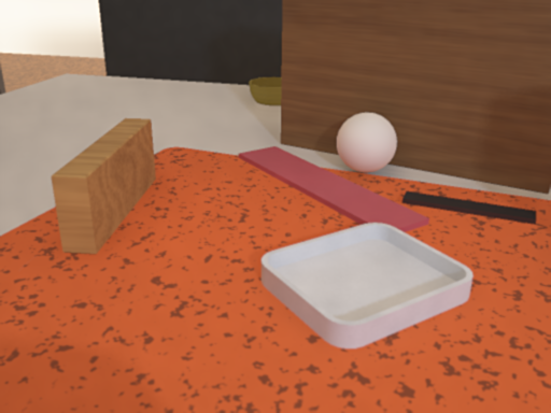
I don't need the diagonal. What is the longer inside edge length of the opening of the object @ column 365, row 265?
71 mm
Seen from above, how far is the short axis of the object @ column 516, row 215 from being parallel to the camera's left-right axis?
68 deg
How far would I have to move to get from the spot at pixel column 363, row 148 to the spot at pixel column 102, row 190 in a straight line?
166 mm
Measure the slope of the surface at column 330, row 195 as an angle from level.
1 deg
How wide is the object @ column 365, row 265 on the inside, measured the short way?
60 mm
